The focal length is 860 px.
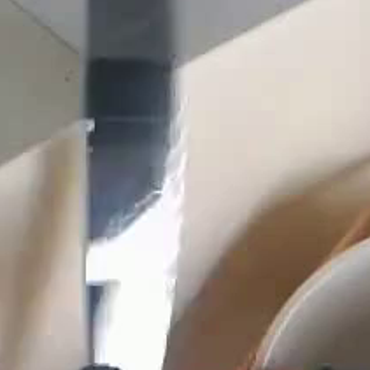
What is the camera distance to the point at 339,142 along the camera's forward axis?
11.09 inches

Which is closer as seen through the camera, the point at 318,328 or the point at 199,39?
the point at 318,328

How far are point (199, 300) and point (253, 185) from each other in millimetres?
44

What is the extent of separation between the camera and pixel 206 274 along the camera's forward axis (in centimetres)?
27.2

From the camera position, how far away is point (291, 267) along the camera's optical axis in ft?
1.003

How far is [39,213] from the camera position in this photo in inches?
6.95

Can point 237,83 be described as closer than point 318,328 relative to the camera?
Yes

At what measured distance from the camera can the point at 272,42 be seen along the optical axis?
22.8cm

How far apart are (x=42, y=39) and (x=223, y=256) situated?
8.79 inches

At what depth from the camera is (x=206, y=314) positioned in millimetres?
288

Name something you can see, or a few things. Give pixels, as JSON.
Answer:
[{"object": "metal knife", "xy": [130, 153]}]

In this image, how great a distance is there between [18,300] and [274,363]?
89 mm

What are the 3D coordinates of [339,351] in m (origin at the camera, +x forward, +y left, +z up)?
(0.267, -0.048, -0.052)

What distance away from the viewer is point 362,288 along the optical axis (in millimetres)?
254

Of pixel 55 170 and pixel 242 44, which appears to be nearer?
pixel 55 170

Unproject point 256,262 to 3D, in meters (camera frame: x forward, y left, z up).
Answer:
(0.293, -0.024, -0.026)

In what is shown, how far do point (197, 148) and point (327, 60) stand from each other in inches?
2.24

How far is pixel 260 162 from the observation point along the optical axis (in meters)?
0.258
